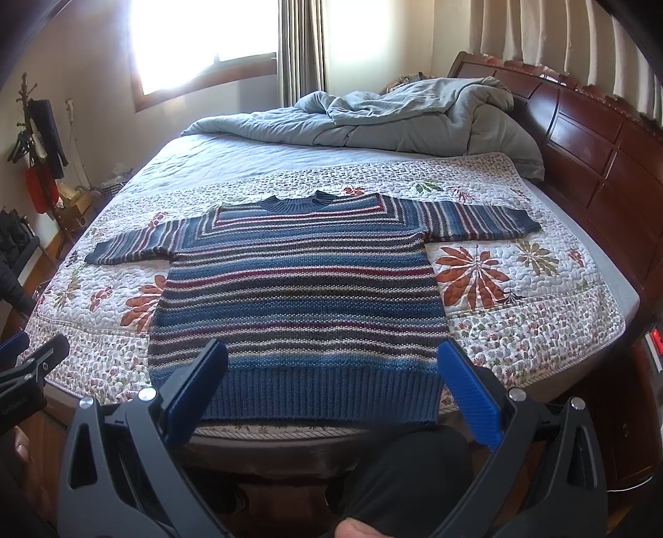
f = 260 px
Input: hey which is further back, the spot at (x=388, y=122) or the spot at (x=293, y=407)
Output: spot at (x=388, y=122)
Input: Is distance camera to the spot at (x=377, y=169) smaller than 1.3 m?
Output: Yep.
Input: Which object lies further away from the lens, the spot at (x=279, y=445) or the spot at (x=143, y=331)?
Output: spot at (x=143, y=331)
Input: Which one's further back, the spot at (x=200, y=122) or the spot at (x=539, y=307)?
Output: spot at (x=200, y=122)
